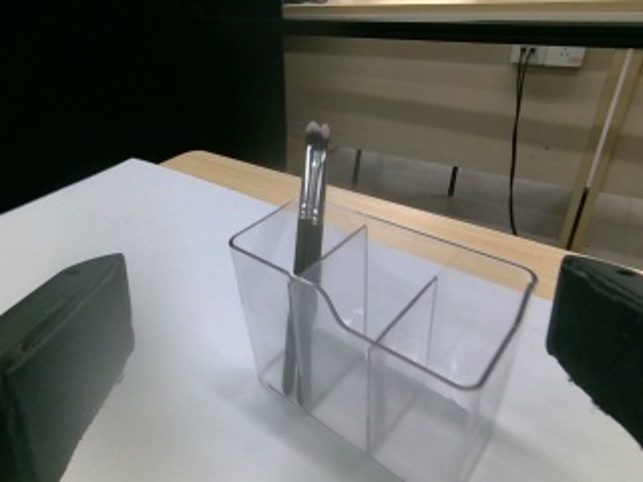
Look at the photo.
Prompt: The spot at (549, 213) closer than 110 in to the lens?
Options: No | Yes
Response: Yes

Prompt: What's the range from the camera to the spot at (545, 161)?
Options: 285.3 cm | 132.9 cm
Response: 132.9 cm

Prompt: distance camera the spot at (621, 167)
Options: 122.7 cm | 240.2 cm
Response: 122.7 cm

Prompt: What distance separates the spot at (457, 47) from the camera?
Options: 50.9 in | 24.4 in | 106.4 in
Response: 50.9 in

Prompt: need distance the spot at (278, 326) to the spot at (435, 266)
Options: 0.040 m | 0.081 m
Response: 0.081 m

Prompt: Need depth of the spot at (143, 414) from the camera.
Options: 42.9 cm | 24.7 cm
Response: 24.7 cm

